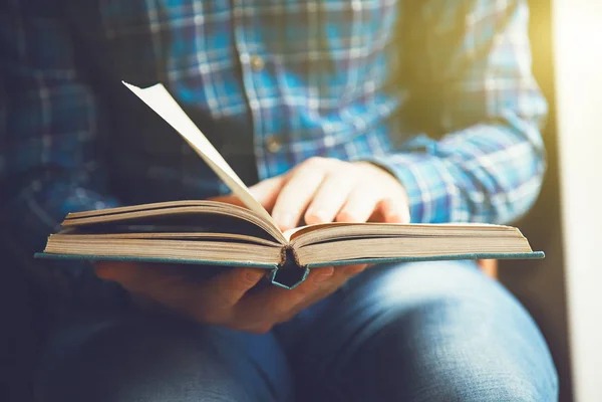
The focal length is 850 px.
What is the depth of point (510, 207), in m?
0.686
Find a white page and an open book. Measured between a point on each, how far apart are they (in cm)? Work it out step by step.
White page: at (199, 144), depth: about 47.3 cm
Open book: at (261, 232), depth: about 47.6 cm
Difference in the image plane: about 6.0 cm
Depth difference = 47.6 - 47.3 = 0.3 cm
Straight-line distance = sqrt(difference in the image plane^2 + depth difference^2) = sqrt(6.0^2 + 0.3^2) = 6.0 cm
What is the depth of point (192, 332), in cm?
58.3
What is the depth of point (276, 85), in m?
0.708
